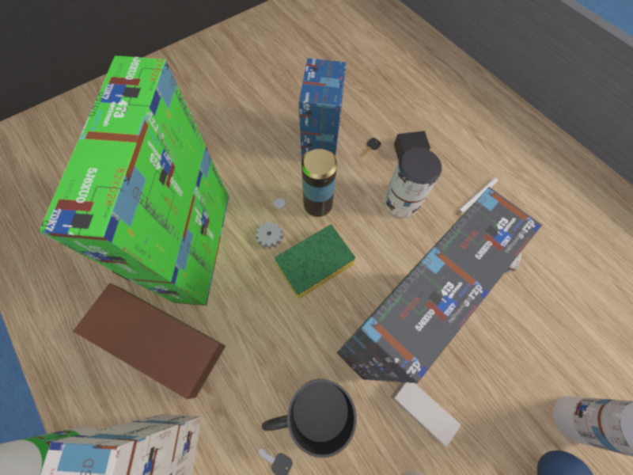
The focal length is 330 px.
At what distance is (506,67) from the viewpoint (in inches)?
27.87

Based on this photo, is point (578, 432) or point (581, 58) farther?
point (581, 58)

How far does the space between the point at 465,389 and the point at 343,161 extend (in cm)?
43.6

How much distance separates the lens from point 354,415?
404mm

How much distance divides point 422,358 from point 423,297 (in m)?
0.045

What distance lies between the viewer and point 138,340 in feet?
1.573

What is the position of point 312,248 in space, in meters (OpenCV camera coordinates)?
(-0.006, 0.017, 0.539)

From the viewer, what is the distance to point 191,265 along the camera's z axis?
46.3 centimetres

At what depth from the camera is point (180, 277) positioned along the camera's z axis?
42.7 cm

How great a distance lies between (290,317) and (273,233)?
0.466ft

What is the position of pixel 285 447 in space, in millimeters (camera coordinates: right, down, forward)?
(-43, 292, 465)

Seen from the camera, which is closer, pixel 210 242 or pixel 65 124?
pixel 210 242

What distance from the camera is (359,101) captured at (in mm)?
706

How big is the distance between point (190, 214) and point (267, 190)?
0.202m

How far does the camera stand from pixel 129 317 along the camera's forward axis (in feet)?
1.614

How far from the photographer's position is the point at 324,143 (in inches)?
23.03

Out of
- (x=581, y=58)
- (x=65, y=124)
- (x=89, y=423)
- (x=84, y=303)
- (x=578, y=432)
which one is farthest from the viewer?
(x=65, y=124)
